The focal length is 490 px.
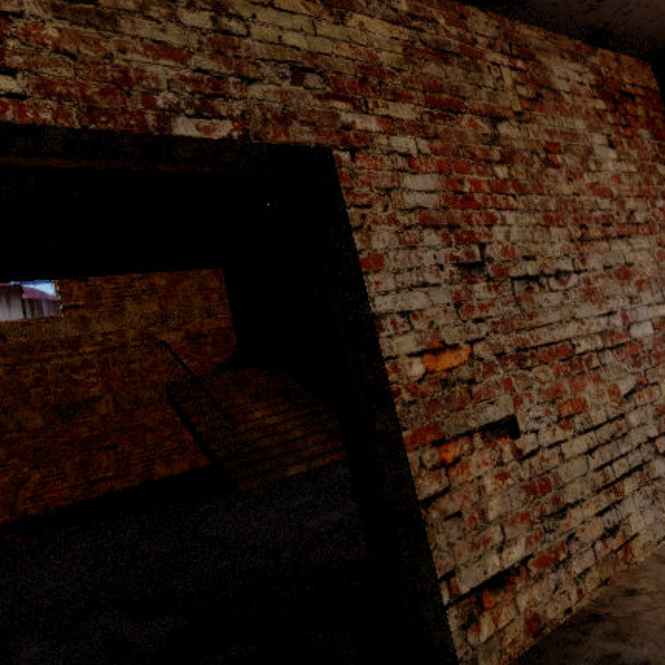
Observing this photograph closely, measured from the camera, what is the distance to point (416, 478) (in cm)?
201

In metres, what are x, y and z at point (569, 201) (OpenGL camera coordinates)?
(1.40, 0.79, -3.15)

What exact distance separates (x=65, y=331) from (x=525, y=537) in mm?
9463

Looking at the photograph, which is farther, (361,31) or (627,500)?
(627,500)

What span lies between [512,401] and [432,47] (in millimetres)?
1886

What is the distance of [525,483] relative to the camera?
2.37 metres

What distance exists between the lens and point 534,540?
7.61 feet

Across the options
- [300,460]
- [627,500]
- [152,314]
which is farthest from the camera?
[152,314]

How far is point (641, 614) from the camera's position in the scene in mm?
2279

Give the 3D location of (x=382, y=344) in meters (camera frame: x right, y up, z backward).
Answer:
(0.19, -0.04, -2.05)

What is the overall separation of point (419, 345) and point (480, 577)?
0.96 meters

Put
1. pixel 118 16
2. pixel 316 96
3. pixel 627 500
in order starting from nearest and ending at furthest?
pixel 118 16 < pixel 316 96 < pixel 627 500

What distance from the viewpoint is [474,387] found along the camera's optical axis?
7.58ft

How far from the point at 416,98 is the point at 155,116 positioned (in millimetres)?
1407

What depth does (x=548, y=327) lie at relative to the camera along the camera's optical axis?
274 centimetres

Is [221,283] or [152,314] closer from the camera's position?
[152,314]

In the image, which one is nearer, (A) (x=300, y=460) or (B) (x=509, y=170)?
(B) (x=509, y=170)

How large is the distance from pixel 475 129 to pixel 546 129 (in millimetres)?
704

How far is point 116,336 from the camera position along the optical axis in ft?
32.7

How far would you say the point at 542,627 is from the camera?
2.23 metres

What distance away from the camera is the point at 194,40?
182 cm

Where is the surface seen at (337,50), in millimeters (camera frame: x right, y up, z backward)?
(15, 1298, -2268)

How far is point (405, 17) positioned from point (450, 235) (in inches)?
47.5
